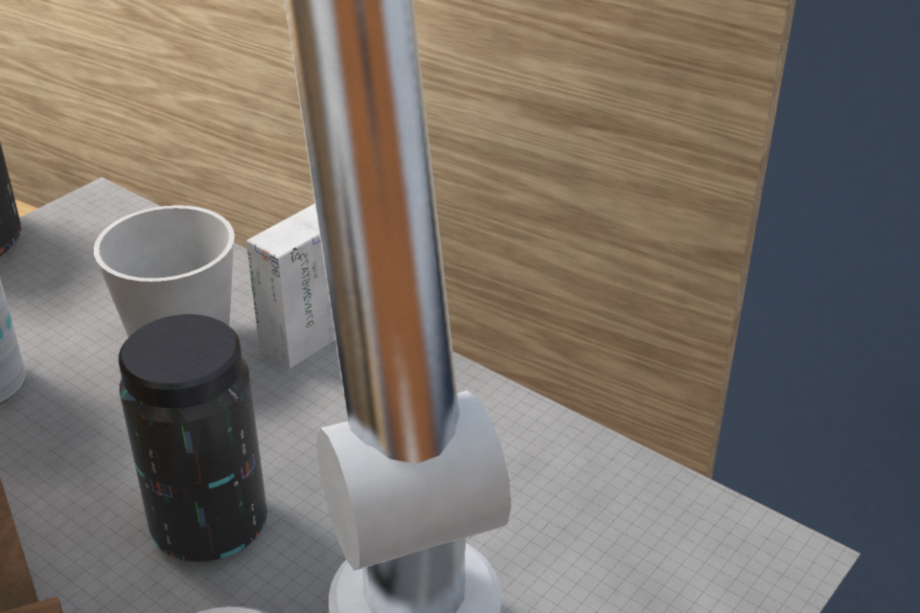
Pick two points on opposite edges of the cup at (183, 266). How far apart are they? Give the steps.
Physical span: about 7.4 cm
Edge pixels: (102, 276), (232, 261)
Span in pixels = sqrt((232 - 102)^2 + (276 - 261)^2) = 131 px
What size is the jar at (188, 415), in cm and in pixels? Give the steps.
Physical span: about 12.8 cm
Edge pixels: (175, 315), (208, 561)
Span in pixels = sqrt((208 - 175)^2 + (561 - 315)^2) = 248 px
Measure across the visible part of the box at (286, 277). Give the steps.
Physical span: about 8.9 cm
Edge pixels: (279, 223), (299, 361)
Span in pixels = sqrt((299 - 279)^2 + (361 - 223)^2) = 139 px
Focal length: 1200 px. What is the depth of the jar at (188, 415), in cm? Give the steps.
Depth = focal length * physical span / span in pixels = 1200 * 12.8 / 248 = 61.9 cm
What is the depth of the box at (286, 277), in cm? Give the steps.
Depth = focal length * physical span / span in pixels = 1200 * 8.9 / 139 = 76.8 cm
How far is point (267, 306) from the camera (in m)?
0.730
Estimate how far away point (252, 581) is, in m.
0.611
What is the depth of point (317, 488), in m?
0.664
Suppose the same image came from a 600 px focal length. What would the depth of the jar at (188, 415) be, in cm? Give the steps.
Depth = focal length * physical span / span in pixels = 600 * 12.8 / 248 = 31.0 cm
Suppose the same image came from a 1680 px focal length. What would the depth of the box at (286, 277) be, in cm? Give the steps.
Depth = focal length * physical span / span in pixels = 1680 * 8.9 / 139 = 107.6 cm
